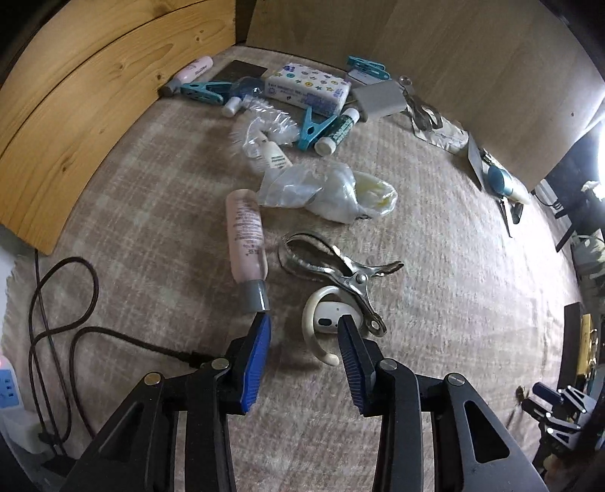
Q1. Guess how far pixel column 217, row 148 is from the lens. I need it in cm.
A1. I'd estimate 15.8 cm.

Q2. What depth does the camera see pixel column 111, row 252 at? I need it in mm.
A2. Maybe 118 mm.

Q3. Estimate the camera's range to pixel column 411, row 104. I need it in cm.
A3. 21.8 cm.

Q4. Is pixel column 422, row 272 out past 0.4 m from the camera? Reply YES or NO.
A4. NO.

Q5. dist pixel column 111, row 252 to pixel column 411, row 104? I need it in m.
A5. Roughly 0.335 m.

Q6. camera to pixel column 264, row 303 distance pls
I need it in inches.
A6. The camera is 4.7 in from pixel column 264, row 303.

